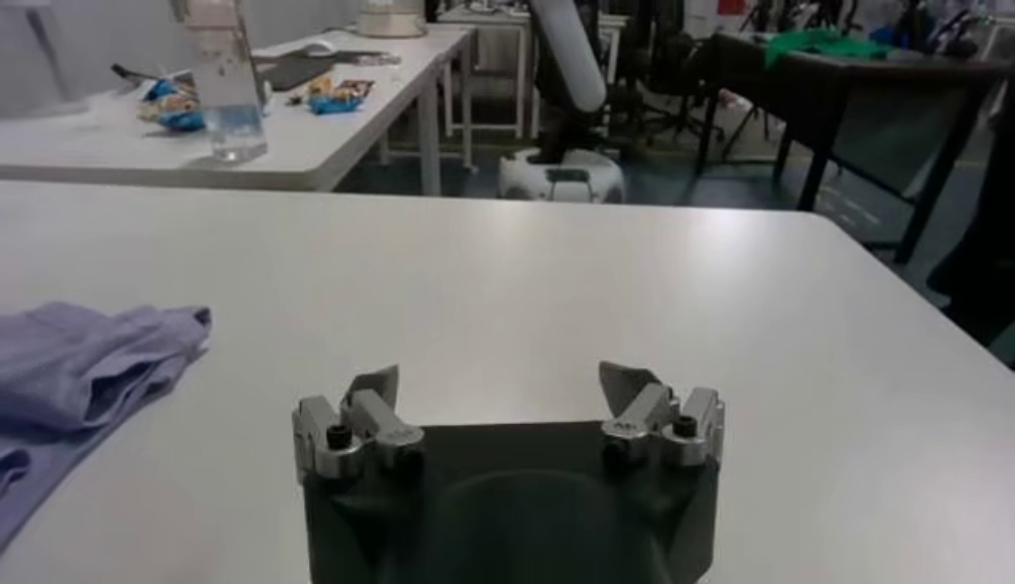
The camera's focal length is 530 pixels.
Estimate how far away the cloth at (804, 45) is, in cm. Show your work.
Actual size ~ 45.3 cm
Opposite edges: (767, 48), (871, 42)
Size in pixels = sqrt((871 - 767)**2 + (48 - 42)**2) = 104 px
Distance = focal length * actual size / size in pixels = 530 * 45.3 / 104 = 230.9 cm
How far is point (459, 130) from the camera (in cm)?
388.9
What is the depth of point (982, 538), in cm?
25.0
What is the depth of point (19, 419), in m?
0.29
